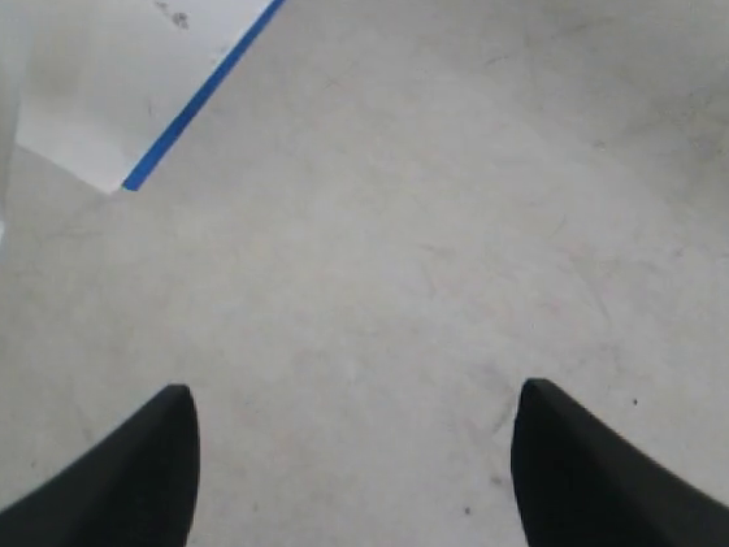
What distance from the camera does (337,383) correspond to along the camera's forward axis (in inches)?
10.00

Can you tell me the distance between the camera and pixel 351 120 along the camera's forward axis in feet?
0.904

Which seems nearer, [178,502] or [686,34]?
[178,502]

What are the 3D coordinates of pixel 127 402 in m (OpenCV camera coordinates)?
(-0.099, 0.054, 0.268)

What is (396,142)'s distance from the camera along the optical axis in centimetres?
27.0

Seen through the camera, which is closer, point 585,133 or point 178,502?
point 178,502

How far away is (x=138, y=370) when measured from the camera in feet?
0.886

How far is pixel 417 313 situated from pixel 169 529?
186mm

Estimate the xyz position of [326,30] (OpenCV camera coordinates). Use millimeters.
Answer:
(-17, -110, 287)

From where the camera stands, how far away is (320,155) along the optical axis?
275 mm

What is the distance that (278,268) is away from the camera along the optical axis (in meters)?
0.268

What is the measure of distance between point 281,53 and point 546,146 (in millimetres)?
125

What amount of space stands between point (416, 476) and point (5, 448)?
0.175 metres

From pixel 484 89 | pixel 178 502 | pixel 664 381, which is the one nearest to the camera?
pixel 178 502

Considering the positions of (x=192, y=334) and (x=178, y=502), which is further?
(x=192, y=334)

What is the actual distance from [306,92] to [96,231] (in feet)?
0.370

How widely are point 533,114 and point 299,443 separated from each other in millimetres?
162

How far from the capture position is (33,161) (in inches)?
11.85

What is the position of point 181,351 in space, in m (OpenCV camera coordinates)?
(-0.077, 0.033, 0.268)

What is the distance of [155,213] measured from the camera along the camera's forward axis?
0.284 m

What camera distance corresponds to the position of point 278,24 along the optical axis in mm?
293

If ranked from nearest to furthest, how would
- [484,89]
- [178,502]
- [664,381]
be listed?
[178,502] → [664,381] → [484,89]

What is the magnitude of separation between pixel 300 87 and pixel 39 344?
0.161 meters
